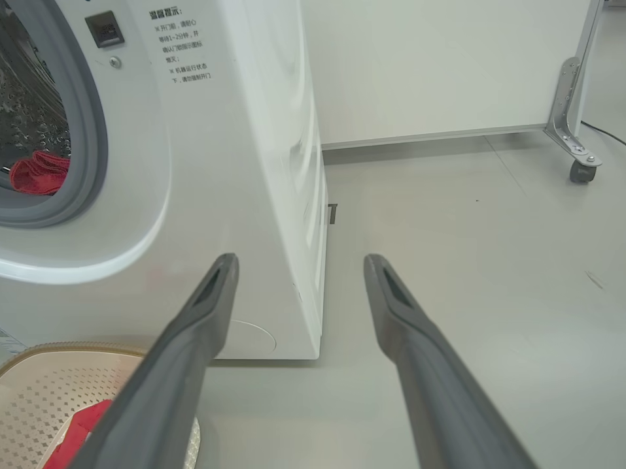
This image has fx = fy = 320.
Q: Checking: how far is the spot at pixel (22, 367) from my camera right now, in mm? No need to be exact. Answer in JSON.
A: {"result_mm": 373}
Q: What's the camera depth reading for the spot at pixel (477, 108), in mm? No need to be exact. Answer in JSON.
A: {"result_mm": 851}
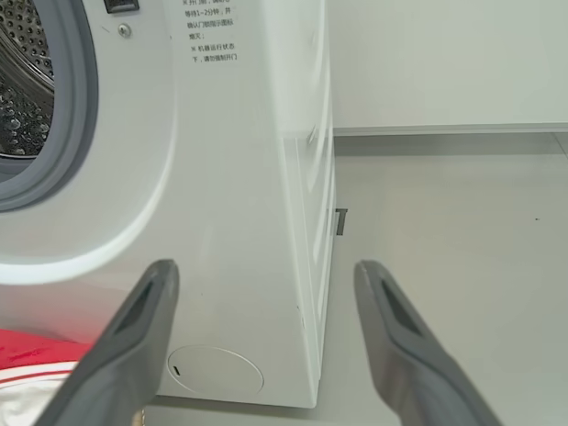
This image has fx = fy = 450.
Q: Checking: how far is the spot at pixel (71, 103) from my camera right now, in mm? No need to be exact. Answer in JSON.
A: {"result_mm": 321}
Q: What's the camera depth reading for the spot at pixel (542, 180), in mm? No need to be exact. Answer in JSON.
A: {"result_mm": 894}
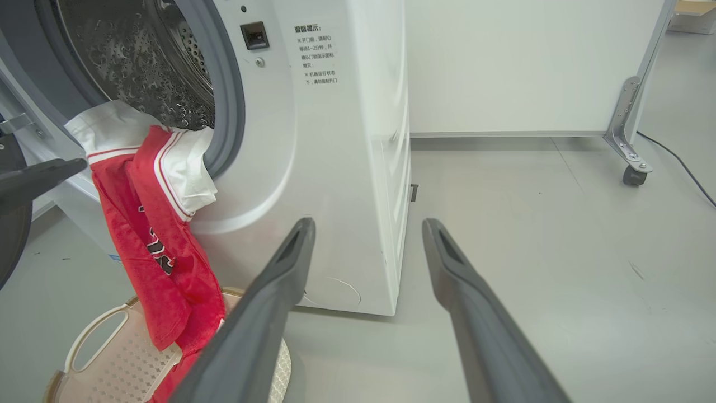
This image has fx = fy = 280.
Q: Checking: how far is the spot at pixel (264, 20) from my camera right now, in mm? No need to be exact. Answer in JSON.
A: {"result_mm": 230}
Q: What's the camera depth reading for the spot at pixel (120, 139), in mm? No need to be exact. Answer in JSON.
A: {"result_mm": 375}
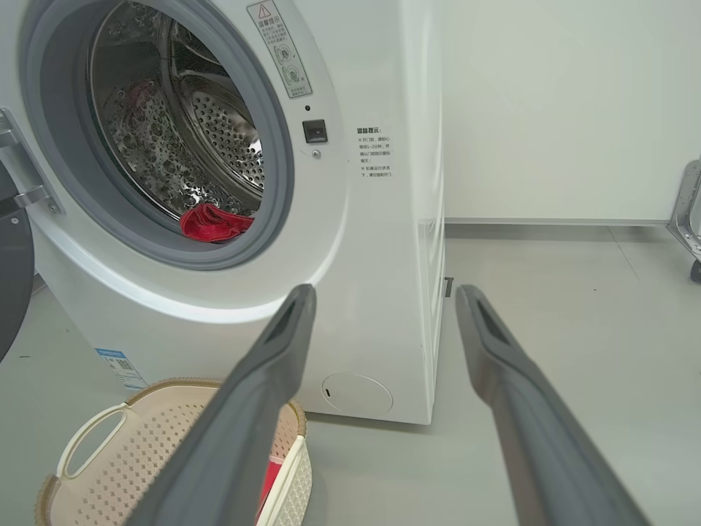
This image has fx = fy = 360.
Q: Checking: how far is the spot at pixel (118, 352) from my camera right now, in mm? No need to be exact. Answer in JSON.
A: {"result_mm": 572}
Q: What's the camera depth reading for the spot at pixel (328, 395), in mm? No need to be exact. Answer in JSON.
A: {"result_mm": 485}
